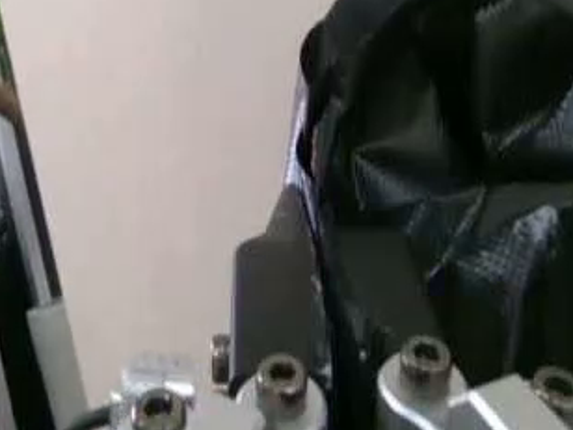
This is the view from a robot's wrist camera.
### Depth of the point at (261, 0) from the viewer?
(A) 26.5 cm
(B) 42.2 cm
(C) 16.6 cm
(B) 42.2 cm

### Depth of the point at (185, 94) from the viewer?
(A) 92.6 cm
(B) 13.2 cm
(C) 48.4 cm
(D) 25.3 cm
(C) 48.4 cm

### Depth of the point at (147, 252) from the viewer?
(A) 88.3 cm
(B) 54.6 cm
(C) 142.7 cm
(D) 33.8 cm
(B) 54.6 cm

### Depth of the point at (0, 369) from the viewer?
(A) 70.8 cm
(B) 229.6 cm
(C) 155.1 cm
(D) 104.8 cm
(D) 104.8 cm

